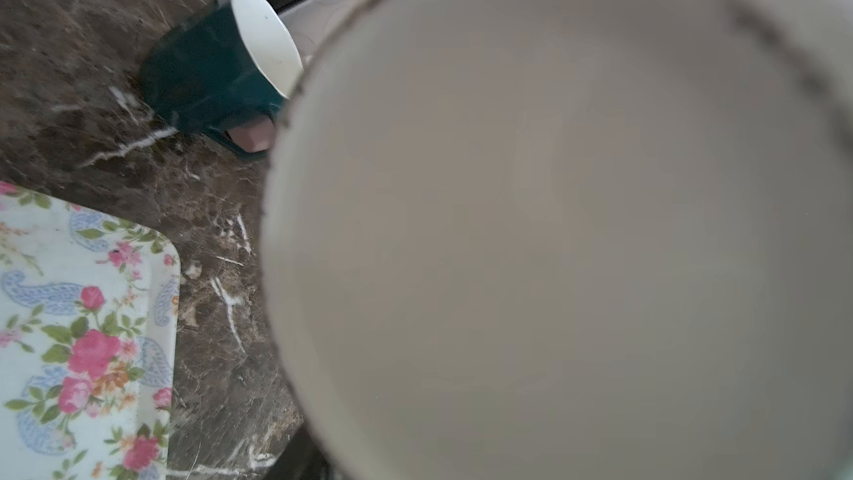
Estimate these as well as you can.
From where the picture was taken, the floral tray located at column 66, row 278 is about 19.0 cm away.
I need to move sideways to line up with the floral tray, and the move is 20.3 cm left.
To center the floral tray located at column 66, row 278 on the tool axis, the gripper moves 20.3 cm left and 2.0 cm down.
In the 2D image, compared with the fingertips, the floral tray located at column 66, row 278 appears higher.
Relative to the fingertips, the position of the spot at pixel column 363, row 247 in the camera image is higher.
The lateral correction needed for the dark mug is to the left.
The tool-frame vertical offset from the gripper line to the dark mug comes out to 8.0 cm up.
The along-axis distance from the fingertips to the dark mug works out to 20.8 cm.
